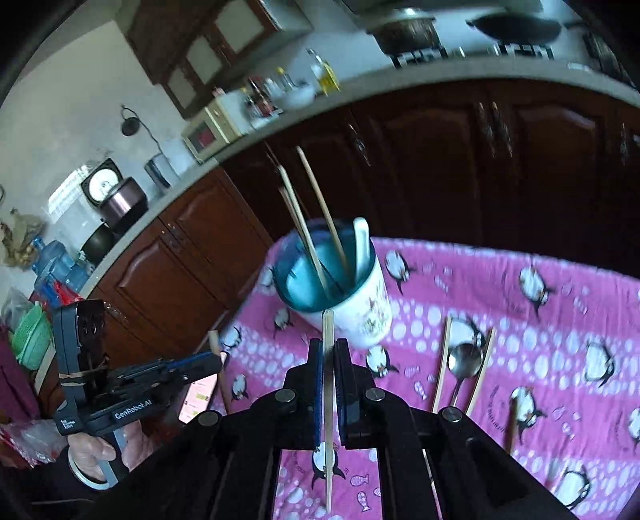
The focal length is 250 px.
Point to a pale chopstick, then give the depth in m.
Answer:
(328, 360), 0.113 m

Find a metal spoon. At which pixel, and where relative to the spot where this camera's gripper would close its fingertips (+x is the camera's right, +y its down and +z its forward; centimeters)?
(462, 364), offset (15.5, 5.3, 10.5)

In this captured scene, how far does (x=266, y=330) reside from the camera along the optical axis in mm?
416

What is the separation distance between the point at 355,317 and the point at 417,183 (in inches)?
23.93

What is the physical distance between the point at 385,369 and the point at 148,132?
1.839 m

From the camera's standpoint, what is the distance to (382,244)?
0.357 m

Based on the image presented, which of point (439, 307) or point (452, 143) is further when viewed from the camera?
point (452, 143)

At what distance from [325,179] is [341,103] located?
0.323 meters

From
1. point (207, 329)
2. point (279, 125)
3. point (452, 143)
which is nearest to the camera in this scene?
point (452, 143)

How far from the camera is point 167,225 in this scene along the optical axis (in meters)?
0.933

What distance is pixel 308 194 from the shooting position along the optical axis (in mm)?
973

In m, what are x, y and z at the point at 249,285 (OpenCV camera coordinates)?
(-0.414, 0.002, 1.350)

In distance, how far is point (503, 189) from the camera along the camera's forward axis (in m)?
0.516

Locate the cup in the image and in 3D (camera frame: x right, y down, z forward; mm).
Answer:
(352, 304), at (29, 19, 239)

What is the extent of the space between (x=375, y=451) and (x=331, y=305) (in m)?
0.165

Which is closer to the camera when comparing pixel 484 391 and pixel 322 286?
pixel 484 391

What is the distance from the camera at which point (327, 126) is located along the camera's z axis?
66.7cm

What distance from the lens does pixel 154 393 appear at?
0.454 ft

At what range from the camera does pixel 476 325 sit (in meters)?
0.253

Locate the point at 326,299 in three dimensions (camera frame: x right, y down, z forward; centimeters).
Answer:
(0.5, 1.9, 31.7)
